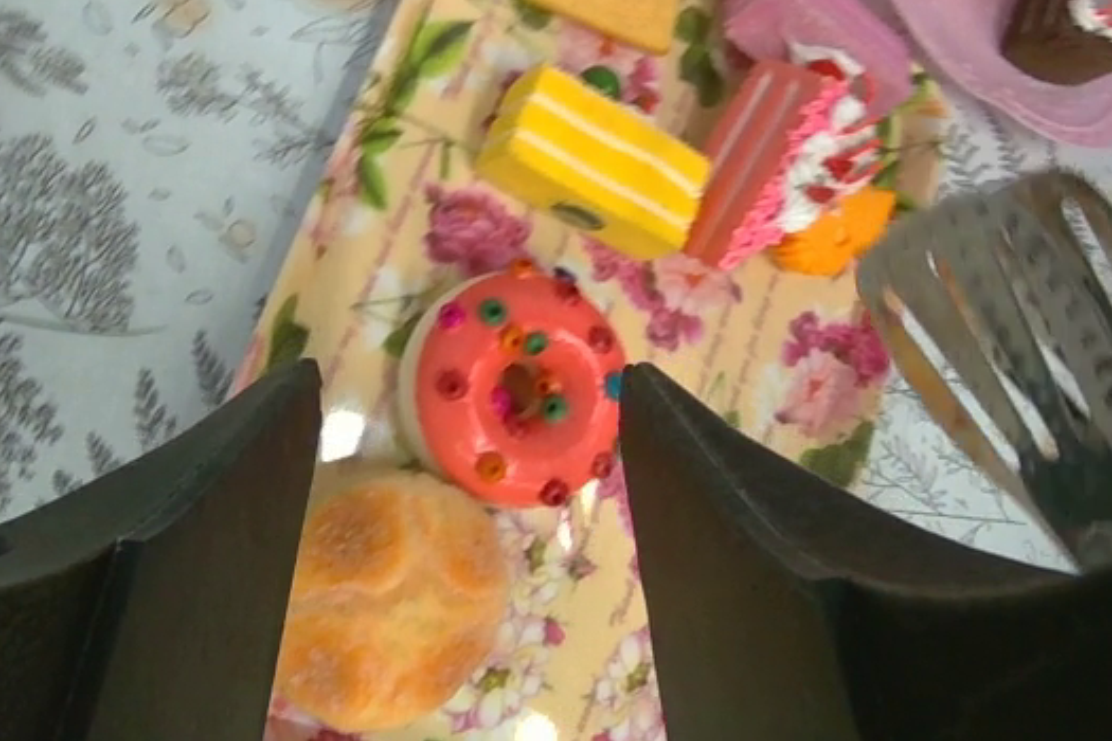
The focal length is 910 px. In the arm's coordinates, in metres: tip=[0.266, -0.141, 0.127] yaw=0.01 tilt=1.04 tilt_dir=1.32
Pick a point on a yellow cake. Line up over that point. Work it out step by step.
Yellow cake: at (577, 157)
Spot straight below the gripper: (304, 378)
Offset right in the picture ≈ 0.071 m
Offset up in the picture ≈ 0.063 m
Picture right, in the arm's axes = (cos(yaw), sin(yaw)) = (cos(0.01), sin(0.01)) = (1.000, 0.010)
Picture up, in the arm's axes = (-sin(yaw), cos(yaw)) = (-0.010, 1.000)
Move = offset right × picture right + offset up × picture up = 0.071 × (1.000, 0.010) + 0.063 × (-0.010, 1.000) = (0.070, 0.064) m
Target = tip + move = (0.266, -0.141) + (0.070, 0.064) = (0.336, -0.077) m
Length of the move = √(0.070² + 0.064²) = 0.095 m
Lined up already (within 0.02 m)? 0.095 ≥ 0.02, so no
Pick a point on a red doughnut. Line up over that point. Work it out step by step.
Red doughnut: at (515, 348)
Spot straight below the gripper: (304, 378)
Offset right in the picture ≈ 0.049 m
Offset up in the picture ≈ 0.009 m
Picture right, in the arm's axes = (cos(yaw), sin(yaw)) = (cos(0.01), sin(0.01)) = (1.000, 0.010)
Picture up, in the arm's axes = (-sin(yaw), cos(yaw)) = (-0.010, 1.000)
Move = offset right × picture right + offset up × picture up = 0.049 × (1.000, 0.010) + 0.009 × (-0.010, 1.000) = (0.049, 0.009) m
Target = tip + move = (0.266, -0.141) + (0.049, 0.009) = (0.315, -0.132) m
Length of the move = √(0.049² + 0.009²) = 0.050 m
Lined up already (within 0.02 m)? 0.050 ≥ 0.02, so no
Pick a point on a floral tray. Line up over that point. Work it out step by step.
Floral tray: at (759, 333)
Spot straight below the gripper: (304, 378)
Offset right in the picture ≈ 0.159 m
Offset up in the picture ≈ 0.015 m
Picture right, in the arm's axes = (cos(yaw), sin(yaw)) = (cos(0.01), sin(0.01)) = (1.000, 0.010)
Picture up, in the arm's axes = (-sin(yaw), cos(yaw)) = (-0.010, 1.000)
Move = offset right × picture right + offset up × picture up = 0.159 × (1.000, 0.010) + 0.015 × (-0.010, 1.000) = (0.159, 0.017) m
Target = tip + move = (0.266, -0.141) + (0.159, 0.017) = (0.425, -0.124) m
Length of the move = √(0.159² + 0.017²) = 0.160 m
Lined up already (within 0.02 m)? 0.160 ≥ 0.02, so no
